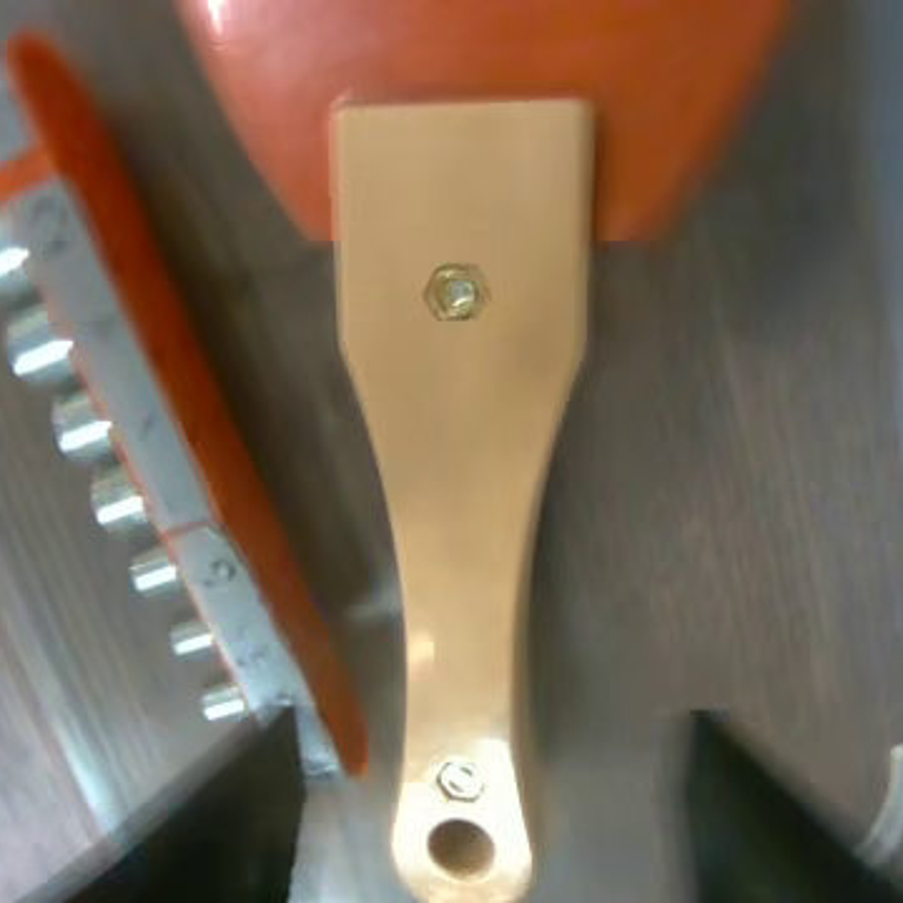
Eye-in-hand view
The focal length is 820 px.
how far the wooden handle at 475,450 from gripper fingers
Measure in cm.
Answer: 4.1
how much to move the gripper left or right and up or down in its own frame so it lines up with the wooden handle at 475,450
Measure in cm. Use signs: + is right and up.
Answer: (-0.1, 2.2)
